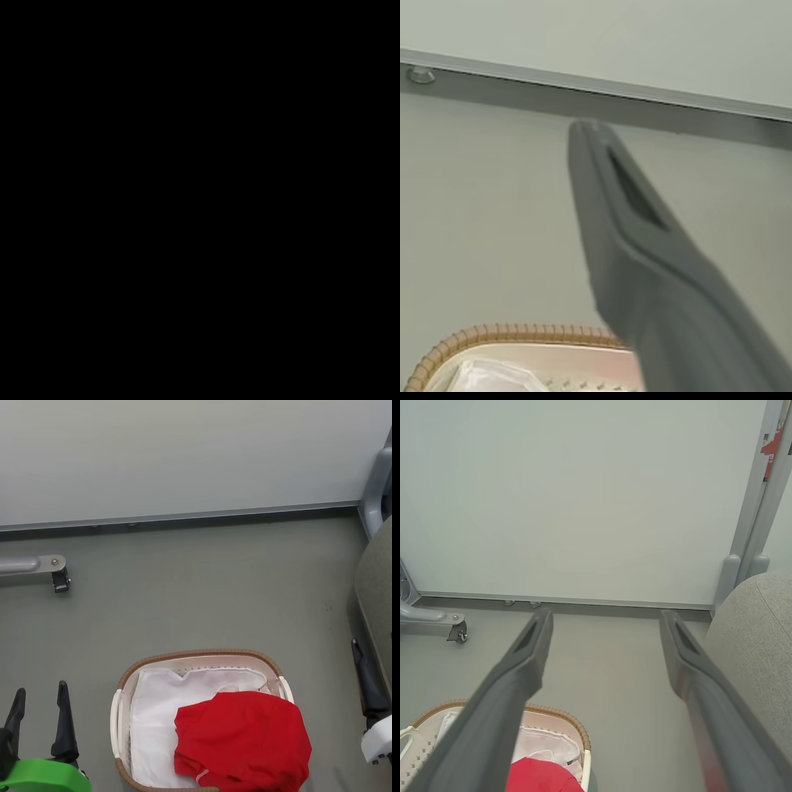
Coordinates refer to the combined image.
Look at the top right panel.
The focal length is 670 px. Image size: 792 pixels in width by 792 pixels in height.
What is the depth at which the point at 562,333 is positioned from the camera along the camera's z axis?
0.466m

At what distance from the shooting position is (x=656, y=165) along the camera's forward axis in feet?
2.828

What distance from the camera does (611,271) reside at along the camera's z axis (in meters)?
0.089

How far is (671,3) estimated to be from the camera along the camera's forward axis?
758 millimetres

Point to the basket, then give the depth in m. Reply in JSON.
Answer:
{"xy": [498, 339], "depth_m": 0.453}

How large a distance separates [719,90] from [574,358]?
0.478 m

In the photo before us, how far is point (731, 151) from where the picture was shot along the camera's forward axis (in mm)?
934

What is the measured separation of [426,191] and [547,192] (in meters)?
0.140

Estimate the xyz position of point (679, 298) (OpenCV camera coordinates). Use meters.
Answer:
(0.009, 0.011, 0.081)

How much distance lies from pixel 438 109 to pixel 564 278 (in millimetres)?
270

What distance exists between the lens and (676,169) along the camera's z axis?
86.9cm

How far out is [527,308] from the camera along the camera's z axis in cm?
65.6

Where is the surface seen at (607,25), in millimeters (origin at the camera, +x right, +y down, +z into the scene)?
(15, -195, 763)

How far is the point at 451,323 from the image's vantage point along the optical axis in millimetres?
612

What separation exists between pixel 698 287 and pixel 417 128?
0.727 metres
